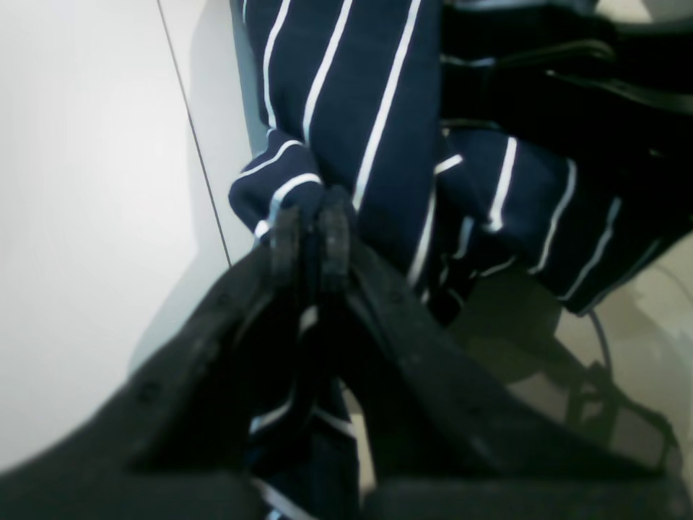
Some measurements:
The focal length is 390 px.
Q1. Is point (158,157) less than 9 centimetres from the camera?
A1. No

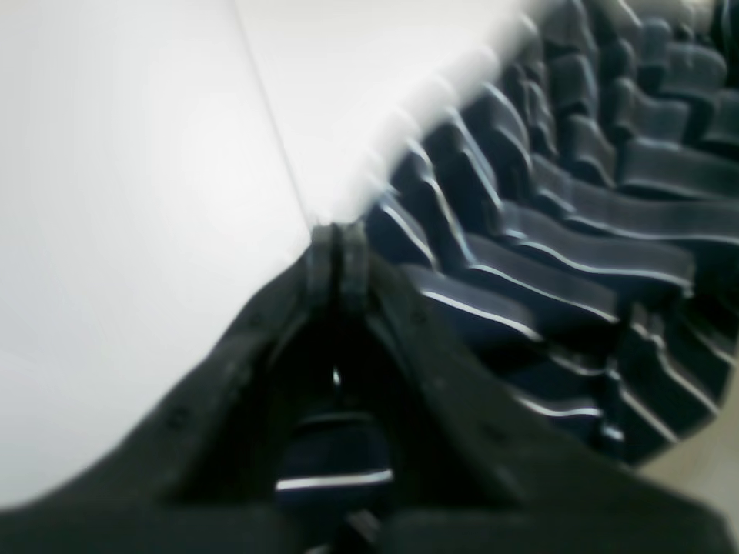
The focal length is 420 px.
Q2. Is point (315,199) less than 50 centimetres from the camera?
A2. Yes

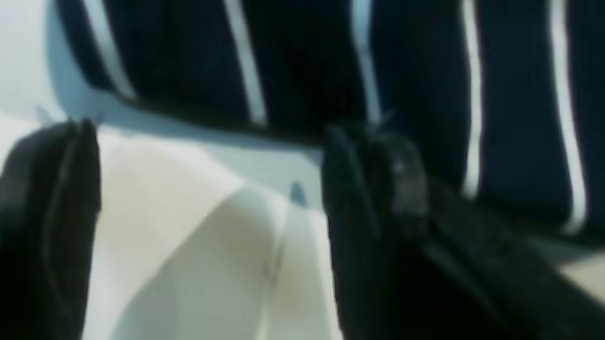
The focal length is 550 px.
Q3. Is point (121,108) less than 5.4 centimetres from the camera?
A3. No

